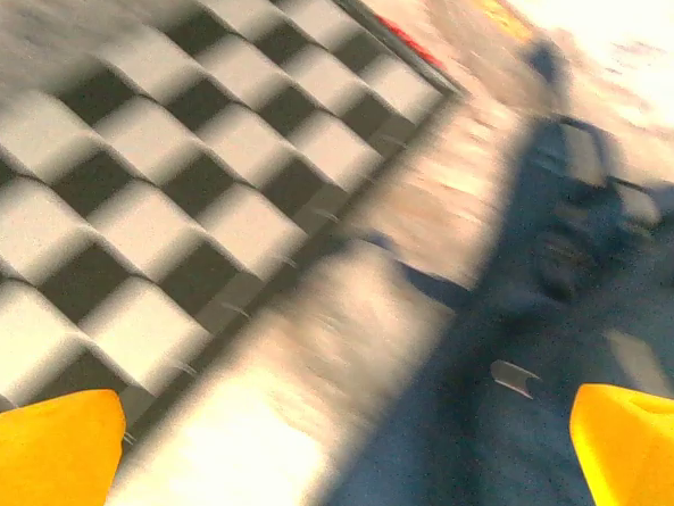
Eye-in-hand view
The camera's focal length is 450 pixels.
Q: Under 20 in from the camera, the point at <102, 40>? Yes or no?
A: yes
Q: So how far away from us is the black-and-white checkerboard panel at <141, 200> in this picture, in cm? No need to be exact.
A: Relative to the camera, the black-and-white checkerboard panel at <141, 200> sits at a depth of 24 cm.
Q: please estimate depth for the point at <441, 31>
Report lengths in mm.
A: From where the picture was taken, the point at <441, 31> is about 398 mm away.
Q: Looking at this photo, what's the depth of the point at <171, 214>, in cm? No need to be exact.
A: Looking through the camera, the point at <171, 214> is about 24 cm away.
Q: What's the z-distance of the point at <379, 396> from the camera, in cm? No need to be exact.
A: The point at <379, 396> has a depth from the camera of 28 cm.
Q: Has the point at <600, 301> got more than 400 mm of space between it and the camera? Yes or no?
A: no
